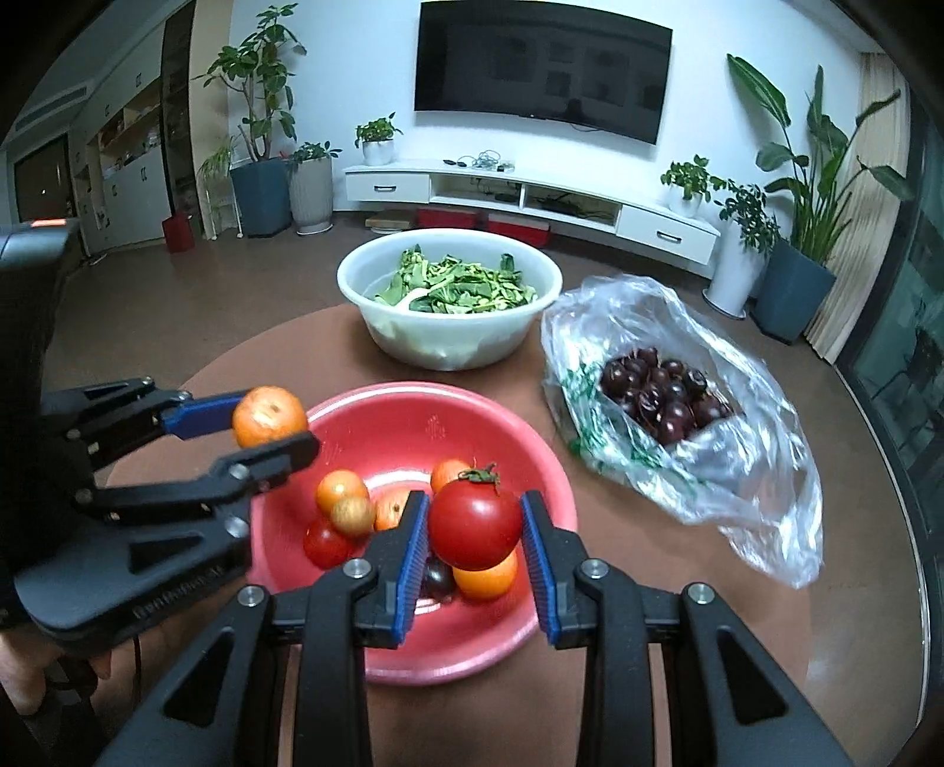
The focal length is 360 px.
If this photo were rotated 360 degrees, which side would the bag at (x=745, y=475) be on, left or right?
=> right
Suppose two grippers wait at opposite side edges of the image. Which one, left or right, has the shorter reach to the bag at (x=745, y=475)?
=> right
